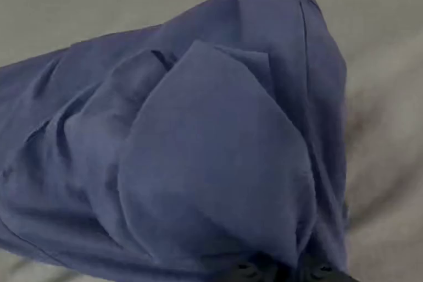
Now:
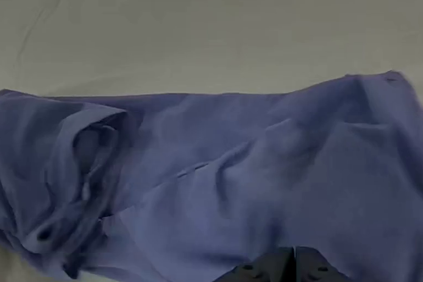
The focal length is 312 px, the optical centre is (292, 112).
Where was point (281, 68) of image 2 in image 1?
[146, 13]
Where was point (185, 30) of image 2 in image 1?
out of view
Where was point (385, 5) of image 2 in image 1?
out of view
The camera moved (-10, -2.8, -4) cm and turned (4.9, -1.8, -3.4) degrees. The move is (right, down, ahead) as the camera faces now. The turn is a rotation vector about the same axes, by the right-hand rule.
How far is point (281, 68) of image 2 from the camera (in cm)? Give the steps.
Same point in image 1: (146, 13)
Lens distortion: too large to triangulate
Depth ≈ 28.5 cm
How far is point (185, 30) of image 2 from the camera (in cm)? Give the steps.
Same point in image 1: out of view, so can't triangulate
Depth ≈ 33.1 cm
